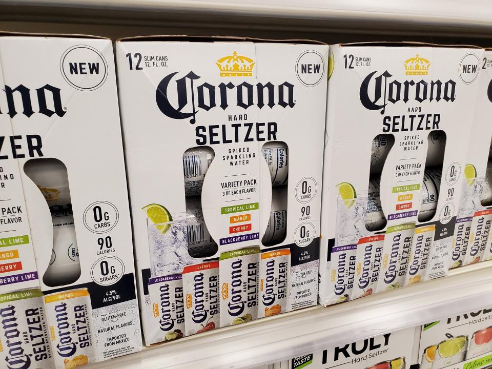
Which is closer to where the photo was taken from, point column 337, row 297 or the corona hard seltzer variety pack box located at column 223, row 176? The corona hard seltzer variety pack box located at column 223, row 176.
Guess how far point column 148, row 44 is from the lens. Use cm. 33.2 centimetres.
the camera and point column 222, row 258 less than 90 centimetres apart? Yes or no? Yes.
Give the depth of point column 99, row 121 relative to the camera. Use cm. 33.5 centimetres.
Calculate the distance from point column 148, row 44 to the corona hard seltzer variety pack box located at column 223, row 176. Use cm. 11.6 centimetres.
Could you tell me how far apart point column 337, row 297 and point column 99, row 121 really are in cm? 27.3 centimetres.
